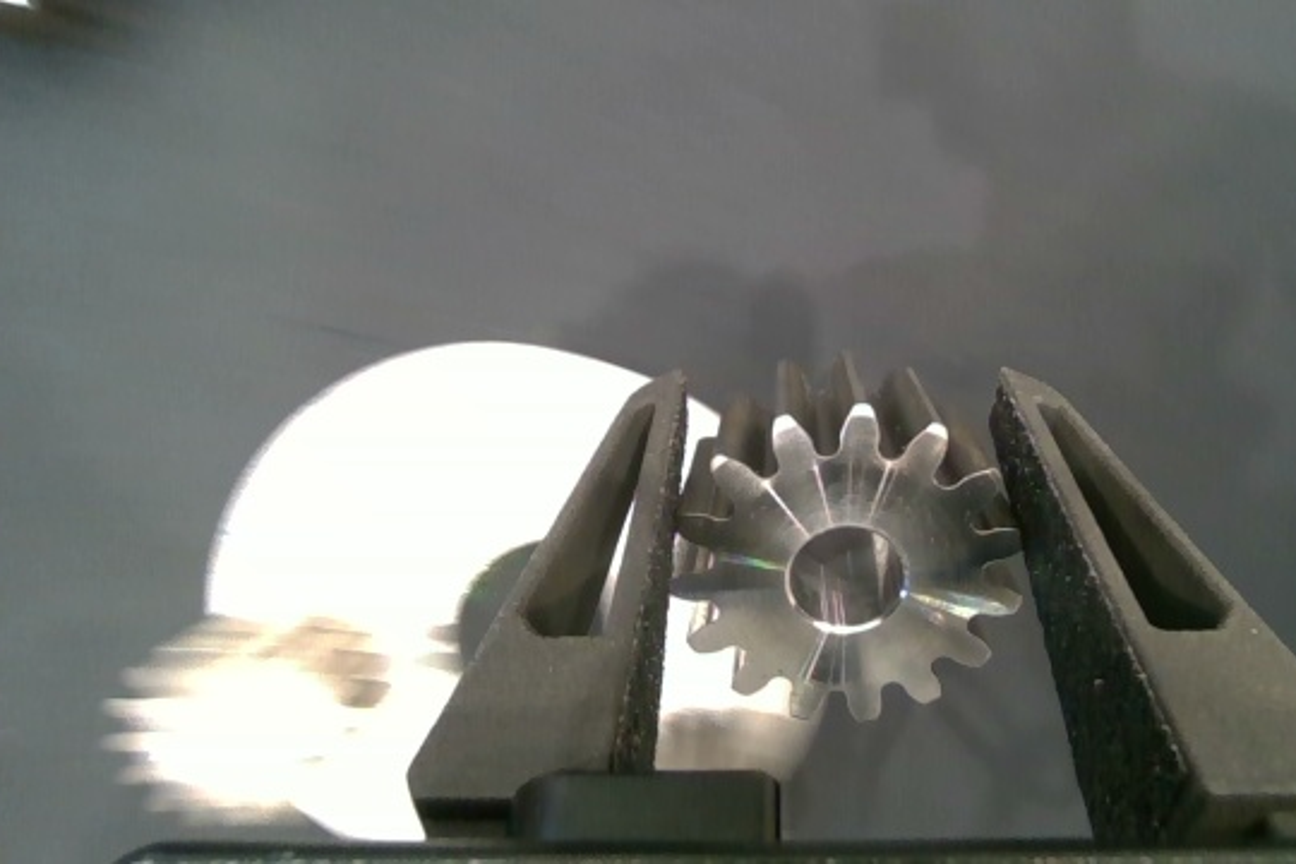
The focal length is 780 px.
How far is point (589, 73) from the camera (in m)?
0.188
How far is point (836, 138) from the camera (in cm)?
19.2
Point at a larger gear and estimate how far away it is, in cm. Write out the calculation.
Pixel: (848, 586)
Edge pixels: (714, 561), (990, 561)
Span in the image = 990 − 714 = 276 px
Real span ≈ 3.8 cm
Depth = focal length × real span / span in the image = 780 × 3.8 / 276 = 10.7 cm
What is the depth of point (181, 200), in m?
0.188
